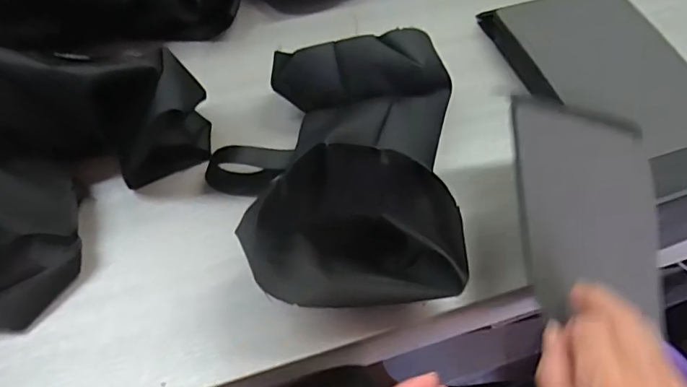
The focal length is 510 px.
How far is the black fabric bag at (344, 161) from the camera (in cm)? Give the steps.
Edges: (339, 39), (339, 308)
True size ≈ 21.8 cm
Size in the image = 308 − 39 = 269 px
Depth = focal length × true size / size in the image = 510 × 21.8 / 269 = 41.3 cm
